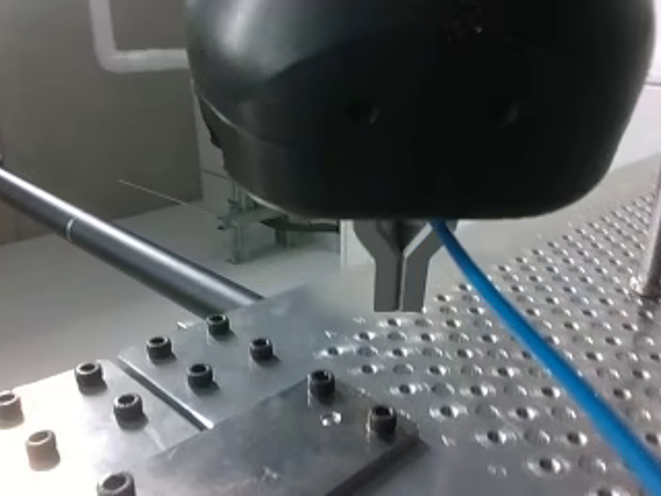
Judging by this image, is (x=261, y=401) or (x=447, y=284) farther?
(x=447, y=284)

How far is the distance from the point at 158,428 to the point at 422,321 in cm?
13.5

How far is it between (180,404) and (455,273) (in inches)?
7.09

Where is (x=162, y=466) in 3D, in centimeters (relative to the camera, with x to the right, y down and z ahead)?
(-5.2, 6.7, 19.4)

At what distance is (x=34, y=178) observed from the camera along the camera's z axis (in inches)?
88.86

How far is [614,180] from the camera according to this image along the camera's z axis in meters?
0.56

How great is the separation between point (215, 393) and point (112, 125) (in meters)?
2.35

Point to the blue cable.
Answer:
[550, 362]

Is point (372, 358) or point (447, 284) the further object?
point (447, 284)

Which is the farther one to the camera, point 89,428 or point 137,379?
point 137,379

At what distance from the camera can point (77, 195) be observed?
7.793ft

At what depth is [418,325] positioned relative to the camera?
11.68 inches

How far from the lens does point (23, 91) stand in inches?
85.01

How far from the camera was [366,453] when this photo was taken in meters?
0.20

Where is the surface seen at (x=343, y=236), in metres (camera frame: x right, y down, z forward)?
(0.040, -0.033, 1.841)

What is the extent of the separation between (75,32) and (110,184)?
1.805 ft

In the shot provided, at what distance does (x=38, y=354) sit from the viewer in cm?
160.5

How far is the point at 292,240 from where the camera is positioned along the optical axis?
2278mm
